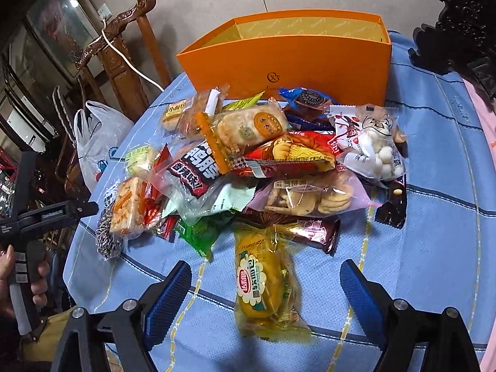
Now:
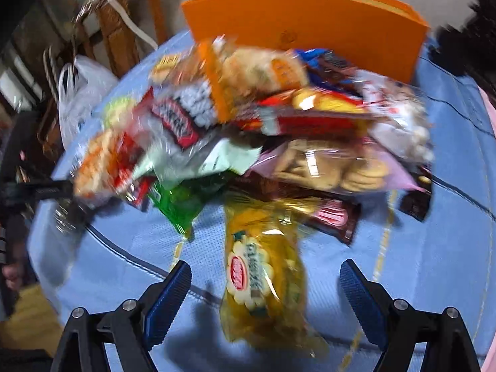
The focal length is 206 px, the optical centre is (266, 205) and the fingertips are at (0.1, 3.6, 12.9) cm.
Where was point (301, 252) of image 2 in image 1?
[295, 263]
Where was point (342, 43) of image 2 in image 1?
[319, 76]
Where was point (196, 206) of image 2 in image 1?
[213, 235]
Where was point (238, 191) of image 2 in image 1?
[243, 221]
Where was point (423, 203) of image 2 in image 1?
[399, 212]
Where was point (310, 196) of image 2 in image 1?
[296, 220]
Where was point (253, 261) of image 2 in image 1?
[253, 271]
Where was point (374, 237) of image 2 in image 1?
[354, 246]
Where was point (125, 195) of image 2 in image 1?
[155, 230]
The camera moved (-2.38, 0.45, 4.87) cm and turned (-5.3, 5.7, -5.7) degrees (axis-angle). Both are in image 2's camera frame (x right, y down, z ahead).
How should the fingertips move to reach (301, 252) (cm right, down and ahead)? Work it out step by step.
Match in image 1: (295, 263)
Lens distortion: small
Corrected for the turn = (295, 263) rotated by (5.3, -5.7, 5.7) degrees = (269, 244)
Shift in x = 269 - 301 = -32 px
Pixels from centre = 269 - 266 = 3 px
Depth = (focal length · move right - pixels from centre · move ahead) / shift = (206 · (-2.38) - 3 · 4.87) / (-32) = (-490.28 - 14.61) / (-32) = -504.89 / (-32) = 15.8 cm
Right of the camera = (x - centre x) · depth / focal length = (301 - 266) · 15.8 / 206 = 2.7 cm
Down from the camera = (y - centre y) · depth / focal length = (252 - 205) · 15.8 / 206 = 3.6 cm
From the fingertips = (right, down, depth) - fingertips = (2.7, 3.6, 15.8) - (0.1, 3.6, 12.9) = (2.6, 0.0, 2.9) cm
Between the fingers? no
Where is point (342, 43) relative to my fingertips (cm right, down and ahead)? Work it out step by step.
Match in image 1: (319, 76)
Lens distortion: too large to triangulate
Depth ≈ 17.8 cm
Right of the camera ≈ 9.1 cm
Down from the camera ≈ -19.5 cm
From the fingertips = (right, down, depth) - fingertips = (9.1, -19.5, 17.8) - (0.1, 3.6, 12.9) = (9.0, -23.1, 4.9) cm
Between the fingers? no
